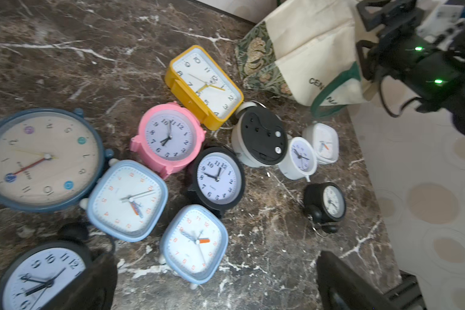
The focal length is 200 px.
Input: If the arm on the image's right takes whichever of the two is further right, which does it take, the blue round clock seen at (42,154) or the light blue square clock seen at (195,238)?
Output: the light blue square clock
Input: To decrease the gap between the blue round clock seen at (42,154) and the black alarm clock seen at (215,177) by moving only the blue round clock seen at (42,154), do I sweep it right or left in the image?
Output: right
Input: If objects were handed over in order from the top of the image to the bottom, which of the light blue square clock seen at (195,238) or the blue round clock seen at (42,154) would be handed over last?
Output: the light blue square clock
